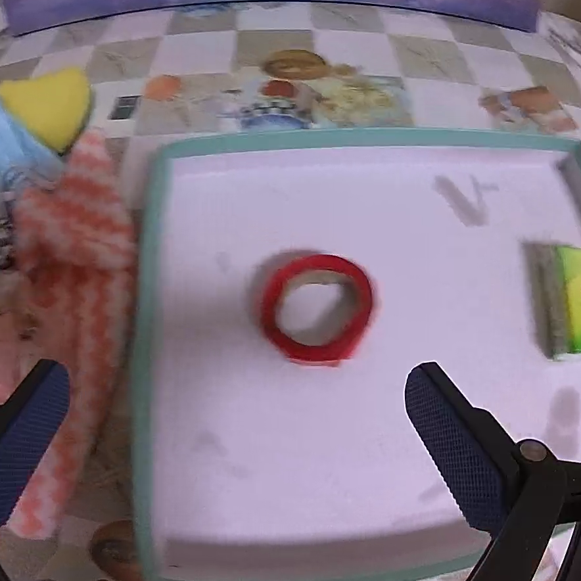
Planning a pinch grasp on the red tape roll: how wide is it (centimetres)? 5.2 cm
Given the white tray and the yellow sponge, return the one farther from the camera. the yellow sponge
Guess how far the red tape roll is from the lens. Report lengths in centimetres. 17.6 cm
